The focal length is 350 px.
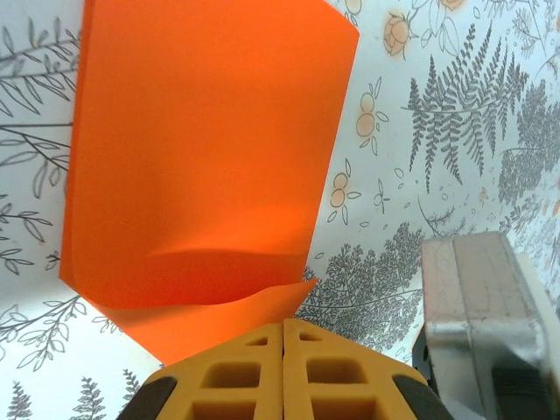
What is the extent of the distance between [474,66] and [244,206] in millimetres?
180

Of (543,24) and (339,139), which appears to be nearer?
(339,139)

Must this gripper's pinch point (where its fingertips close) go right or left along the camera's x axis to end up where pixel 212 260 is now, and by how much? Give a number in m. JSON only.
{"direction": "left", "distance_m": 0.025}

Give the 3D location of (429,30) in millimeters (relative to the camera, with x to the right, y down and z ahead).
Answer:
(78, -92, 174)

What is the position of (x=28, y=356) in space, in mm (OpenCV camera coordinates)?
(-72, 42, 98)

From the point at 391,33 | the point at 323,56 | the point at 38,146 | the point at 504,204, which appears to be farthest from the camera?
the point at 504,204

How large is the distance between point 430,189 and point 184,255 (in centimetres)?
16.2

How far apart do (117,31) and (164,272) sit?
2.87 inches

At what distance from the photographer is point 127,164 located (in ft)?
0.329

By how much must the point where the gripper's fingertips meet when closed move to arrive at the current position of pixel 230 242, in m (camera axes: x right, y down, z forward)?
(-0.019, -0.023, 0.035)

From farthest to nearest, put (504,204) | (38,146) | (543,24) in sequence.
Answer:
(504,204) → (543,24) → (38,146)

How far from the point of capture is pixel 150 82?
0.100 metres

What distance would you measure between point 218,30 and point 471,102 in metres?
0.182

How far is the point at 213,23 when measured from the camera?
0.351 feet

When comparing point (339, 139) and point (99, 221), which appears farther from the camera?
point (339, 139)

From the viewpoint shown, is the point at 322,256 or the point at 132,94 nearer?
the point at 132,94

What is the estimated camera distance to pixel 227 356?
7.2cm

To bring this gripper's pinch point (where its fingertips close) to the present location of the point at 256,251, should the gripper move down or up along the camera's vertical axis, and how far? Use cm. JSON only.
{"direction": "up", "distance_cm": 1.8}

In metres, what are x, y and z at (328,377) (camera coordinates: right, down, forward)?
(0.011, 0.036, 0.073)

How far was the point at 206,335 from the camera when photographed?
0.433ft

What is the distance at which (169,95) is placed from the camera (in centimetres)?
10.4

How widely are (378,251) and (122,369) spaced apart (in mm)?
138

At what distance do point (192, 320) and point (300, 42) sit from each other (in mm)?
110

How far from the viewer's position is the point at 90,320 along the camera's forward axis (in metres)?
0.107

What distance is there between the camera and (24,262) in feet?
0.303

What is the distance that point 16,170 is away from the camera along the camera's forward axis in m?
0.087

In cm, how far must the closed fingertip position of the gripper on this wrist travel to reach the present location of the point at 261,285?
5.1
